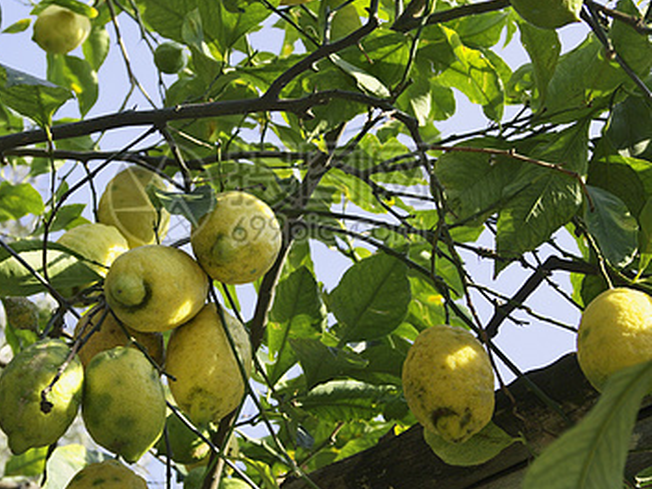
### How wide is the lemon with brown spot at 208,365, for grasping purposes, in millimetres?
57 mm

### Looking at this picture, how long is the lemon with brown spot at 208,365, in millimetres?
81 mm

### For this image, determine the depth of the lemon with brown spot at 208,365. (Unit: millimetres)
1047 mm

